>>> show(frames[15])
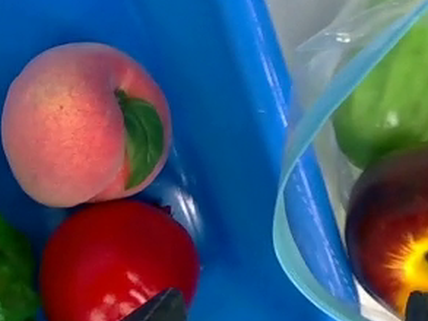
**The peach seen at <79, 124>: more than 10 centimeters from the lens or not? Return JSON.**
{"value": true}

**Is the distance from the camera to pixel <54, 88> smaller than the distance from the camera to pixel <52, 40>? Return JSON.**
{"value": true}

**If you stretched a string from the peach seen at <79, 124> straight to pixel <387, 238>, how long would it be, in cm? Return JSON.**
{"value_cm": 13.4}

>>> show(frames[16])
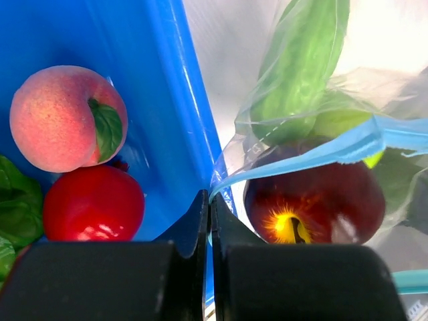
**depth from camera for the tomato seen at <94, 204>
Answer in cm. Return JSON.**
{"value_cm": 18.6}

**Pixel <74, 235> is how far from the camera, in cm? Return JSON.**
{"value_cm": 18.1}

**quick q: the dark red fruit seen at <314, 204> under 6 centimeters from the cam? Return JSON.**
{"value": false}

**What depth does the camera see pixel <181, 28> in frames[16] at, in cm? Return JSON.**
{"value_cm": 12.1}

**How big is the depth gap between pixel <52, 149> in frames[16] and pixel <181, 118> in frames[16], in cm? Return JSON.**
{"value_cm": 2.2}

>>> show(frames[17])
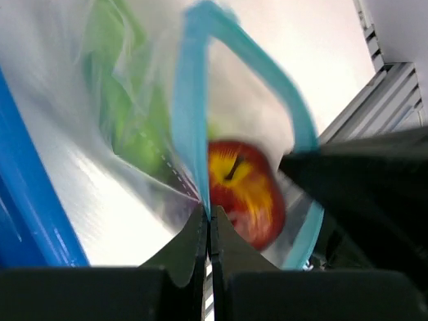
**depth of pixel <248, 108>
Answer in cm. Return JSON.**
{"value_cm": 36.7}

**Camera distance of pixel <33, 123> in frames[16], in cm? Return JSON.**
{"value_cm": 15.3}

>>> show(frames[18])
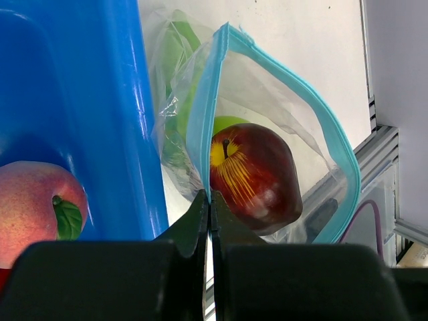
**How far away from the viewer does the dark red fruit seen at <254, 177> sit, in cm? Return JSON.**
{"value_cm": 16.7}

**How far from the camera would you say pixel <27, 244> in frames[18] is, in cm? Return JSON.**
{"value_cm": 16.4}

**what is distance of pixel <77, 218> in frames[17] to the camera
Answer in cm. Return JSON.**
{"value_cm": 29.1}

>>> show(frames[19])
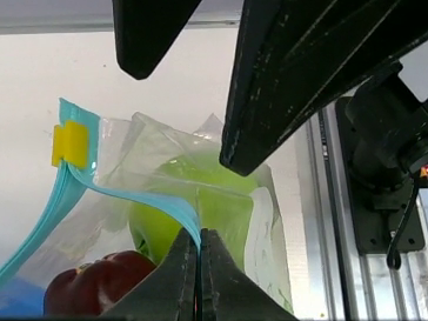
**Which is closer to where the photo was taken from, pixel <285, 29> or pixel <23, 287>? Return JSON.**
{"value": "pixel <285, 29>"}

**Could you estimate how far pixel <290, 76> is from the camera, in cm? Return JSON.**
{"value_cm": 12.3}

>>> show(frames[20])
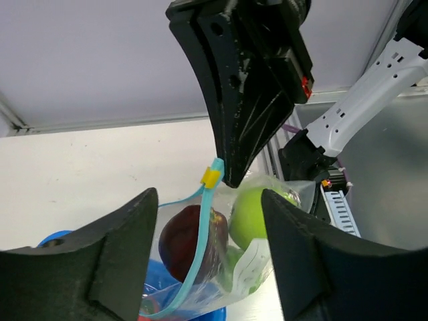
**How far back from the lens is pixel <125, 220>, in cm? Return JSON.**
{"value_cm": 9.7}

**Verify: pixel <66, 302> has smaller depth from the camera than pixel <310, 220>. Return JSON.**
{"value": true}

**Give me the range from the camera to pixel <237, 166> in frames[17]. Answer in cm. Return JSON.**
{"value_cm": 17.9}

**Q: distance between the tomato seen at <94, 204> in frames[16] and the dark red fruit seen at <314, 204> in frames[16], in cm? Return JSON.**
{"value_cm": 14.7}

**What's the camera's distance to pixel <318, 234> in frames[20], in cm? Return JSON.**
{"value_cm": 8.4}

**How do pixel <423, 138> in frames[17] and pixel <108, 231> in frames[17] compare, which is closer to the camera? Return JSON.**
{"value": "pixel <423, 138> in frames[17]"}

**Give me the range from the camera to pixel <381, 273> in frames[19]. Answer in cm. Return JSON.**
{"value_cm": 47.3}

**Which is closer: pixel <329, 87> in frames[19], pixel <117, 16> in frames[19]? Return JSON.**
{"value": "pixel <329, 87> in frames[19]"}

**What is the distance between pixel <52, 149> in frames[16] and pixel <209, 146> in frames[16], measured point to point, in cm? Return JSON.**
{"value_cm": 9.8}

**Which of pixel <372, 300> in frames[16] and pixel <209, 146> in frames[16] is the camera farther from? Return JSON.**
{"value": "pixel <209, 146> in frames[16]"}

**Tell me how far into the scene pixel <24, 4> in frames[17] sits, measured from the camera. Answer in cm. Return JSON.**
{"value_cm": 24.0}

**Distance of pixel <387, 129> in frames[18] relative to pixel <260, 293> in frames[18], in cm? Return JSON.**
{"value_cm": 63.1}

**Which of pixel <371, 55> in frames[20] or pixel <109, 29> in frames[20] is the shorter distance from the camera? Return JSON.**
{"value": "pixel <109, 29> in frames[20]"}

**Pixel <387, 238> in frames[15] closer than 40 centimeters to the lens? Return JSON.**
{"value": true}

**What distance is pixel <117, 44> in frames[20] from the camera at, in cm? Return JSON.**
{"value_cm": 61.4}

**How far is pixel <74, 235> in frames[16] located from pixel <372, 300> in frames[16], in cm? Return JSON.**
{"value_cm": 19.5}

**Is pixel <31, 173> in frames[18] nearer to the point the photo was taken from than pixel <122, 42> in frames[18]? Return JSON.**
{"value": false}

